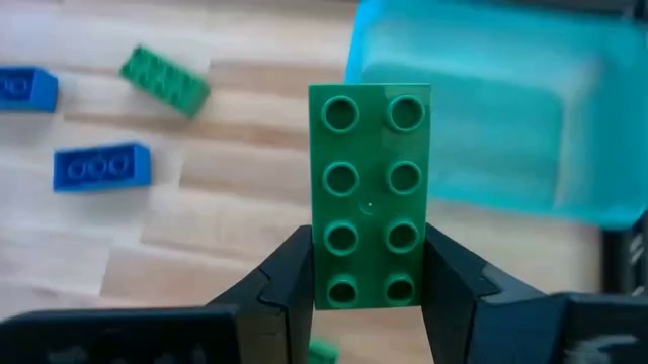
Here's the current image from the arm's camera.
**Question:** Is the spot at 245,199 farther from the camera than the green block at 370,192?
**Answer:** yes

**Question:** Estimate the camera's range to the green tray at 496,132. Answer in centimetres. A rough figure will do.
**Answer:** 27 centimetres

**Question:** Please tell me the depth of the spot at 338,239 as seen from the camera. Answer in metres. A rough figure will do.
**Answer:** 0.09 metres

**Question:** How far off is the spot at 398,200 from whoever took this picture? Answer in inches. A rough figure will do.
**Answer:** 3 inches

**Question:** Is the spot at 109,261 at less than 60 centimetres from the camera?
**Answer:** yes

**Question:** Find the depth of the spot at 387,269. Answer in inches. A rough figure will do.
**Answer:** 4 inches

